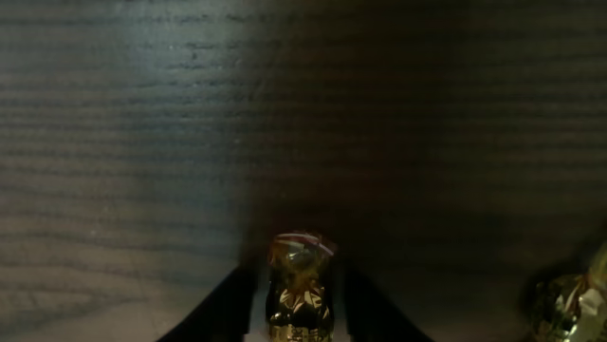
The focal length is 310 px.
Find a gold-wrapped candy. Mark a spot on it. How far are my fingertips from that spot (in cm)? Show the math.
Where the fingertips would meet: at (302, 269), depth ≈ 9.9 cm
Gold-wrapped candy: at (298, 303), depth ≈ 7.9 cm
Forward = object depth - fingertip depth = 7.9 - 9.9 = -2.0 cm
Right of the fingertips ≈ -0.1 cm
Down from the fingertips ≈ 0.2 cm
Total distance = √(forward² + right² + down²) = √((-2.0)² + (-0.1)² + 0.2²) = 2.0 cm
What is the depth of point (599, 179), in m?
0.076
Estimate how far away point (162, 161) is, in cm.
7.9
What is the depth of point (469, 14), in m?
0.065
